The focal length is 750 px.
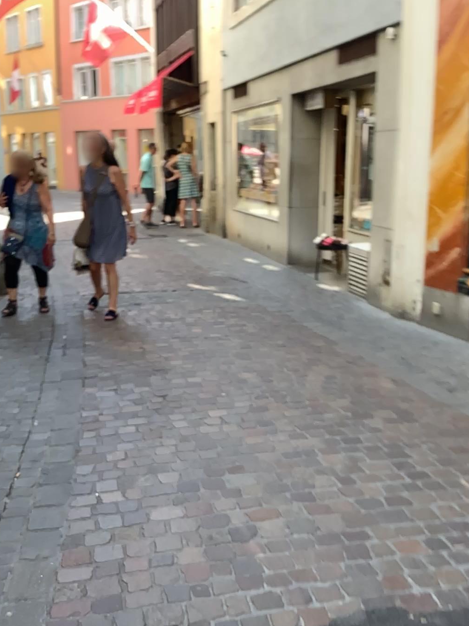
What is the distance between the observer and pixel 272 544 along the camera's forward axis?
2702mm

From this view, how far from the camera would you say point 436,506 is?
302 cm

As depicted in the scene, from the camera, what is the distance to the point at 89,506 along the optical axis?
304cm

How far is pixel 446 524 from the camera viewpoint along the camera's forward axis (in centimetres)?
286

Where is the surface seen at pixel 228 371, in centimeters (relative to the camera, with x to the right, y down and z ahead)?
(-4, 39, 497)

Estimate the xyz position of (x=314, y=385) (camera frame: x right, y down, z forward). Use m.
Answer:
(0.50, 0.46, 4.66)

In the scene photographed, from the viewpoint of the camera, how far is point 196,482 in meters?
3.25

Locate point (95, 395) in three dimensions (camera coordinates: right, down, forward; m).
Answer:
(-0.84, 0.50, 4.52)

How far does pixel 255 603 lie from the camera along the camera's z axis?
2.34 m

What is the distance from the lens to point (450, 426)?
13.1 ft

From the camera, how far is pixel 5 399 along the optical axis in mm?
4448

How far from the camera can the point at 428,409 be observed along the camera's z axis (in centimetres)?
427
